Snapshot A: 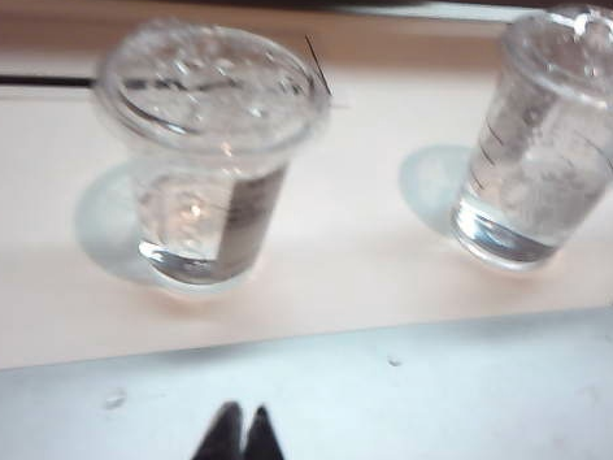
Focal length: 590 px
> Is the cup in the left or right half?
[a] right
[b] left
[b] left
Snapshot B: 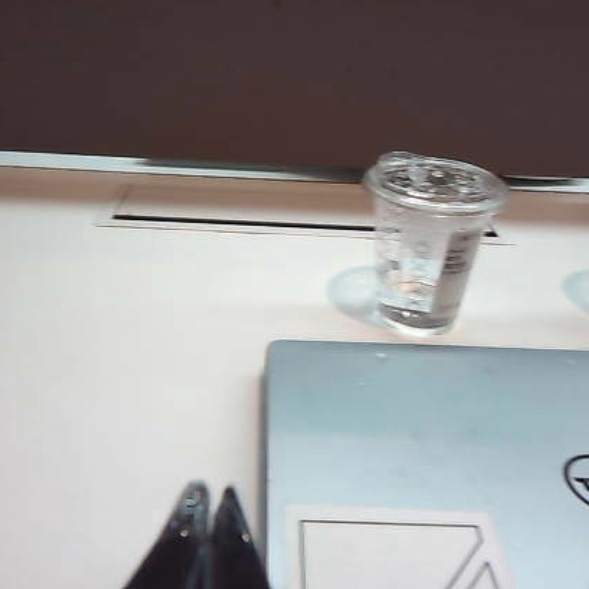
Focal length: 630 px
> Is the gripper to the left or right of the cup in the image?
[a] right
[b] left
[b] left
